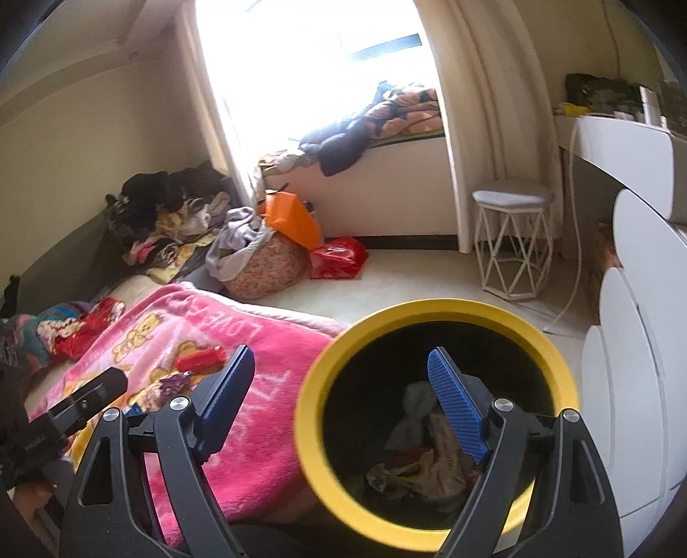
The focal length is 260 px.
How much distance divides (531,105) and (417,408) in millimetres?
1216

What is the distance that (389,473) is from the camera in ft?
1.068

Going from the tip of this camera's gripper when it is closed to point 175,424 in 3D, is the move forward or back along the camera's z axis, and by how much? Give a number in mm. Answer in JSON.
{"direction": "back", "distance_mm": 69}

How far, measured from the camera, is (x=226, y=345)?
0.424 metres

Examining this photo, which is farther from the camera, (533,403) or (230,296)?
(230,296)

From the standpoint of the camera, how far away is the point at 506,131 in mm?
847

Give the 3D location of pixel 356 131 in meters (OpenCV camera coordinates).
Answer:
(0.077, -0.812, 1.256)

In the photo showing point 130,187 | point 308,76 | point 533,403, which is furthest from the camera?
point 308,76

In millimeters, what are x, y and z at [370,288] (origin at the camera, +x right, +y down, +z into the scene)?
(150, 34, 1391)

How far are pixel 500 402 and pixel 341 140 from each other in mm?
1502

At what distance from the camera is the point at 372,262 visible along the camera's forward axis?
1.613 m

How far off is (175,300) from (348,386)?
0.666 metres

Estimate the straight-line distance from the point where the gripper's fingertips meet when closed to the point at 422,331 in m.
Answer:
0.205

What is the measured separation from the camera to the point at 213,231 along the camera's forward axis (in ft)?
5.654

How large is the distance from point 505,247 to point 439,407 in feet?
3.803

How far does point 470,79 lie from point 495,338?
3.640 ft

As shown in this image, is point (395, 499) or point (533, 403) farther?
point (395, 499)

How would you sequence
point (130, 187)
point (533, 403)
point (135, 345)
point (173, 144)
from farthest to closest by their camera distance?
point (173, 144) → point (130, 187) → point (135, 345) → point (533, 403)

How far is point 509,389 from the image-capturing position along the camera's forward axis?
259 mm

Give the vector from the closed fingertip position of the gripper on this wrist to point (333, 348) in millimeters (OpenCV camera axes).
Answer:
(-11, 35, 149)

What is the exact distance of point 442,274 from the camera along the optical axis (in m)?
1.288

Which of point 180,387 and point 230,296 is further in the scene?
point 230,296

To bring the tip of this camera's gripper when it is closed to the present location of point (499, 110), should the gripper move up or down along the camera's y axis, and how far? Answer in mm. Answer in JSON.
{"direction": "up", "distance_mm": 775}

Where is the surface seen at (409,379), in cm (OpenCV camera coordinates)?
(9.5, 13.8, 35.0)

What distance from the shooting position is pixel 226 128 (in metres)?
1.534

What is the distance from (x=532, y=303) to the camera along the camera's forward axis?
896 mm

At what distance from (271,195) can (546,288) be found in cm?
158.8
